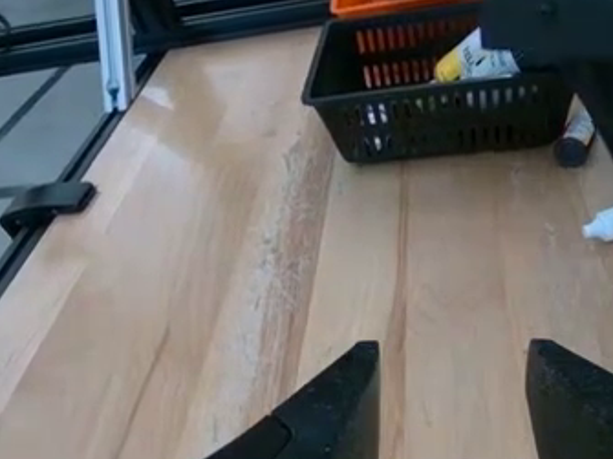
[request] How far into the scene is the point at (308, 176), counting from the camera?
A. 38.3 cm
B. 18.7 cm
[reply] A.
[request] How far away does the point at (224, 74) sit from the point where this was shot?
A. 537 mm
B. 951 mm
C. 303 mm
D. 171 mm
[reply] A.
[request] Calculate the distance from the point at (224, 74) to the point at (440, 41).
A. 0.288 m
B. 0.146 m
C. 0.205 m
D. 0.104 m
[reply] C.
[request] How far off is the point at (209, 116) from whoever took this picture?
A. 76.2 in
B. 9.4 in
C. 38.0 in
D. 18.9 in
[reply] D.
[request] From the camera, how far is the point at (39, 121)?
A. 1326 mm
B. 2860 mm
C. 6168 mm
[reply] B.
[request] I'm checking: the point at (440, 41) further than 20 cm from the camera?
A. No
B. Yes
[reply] B.
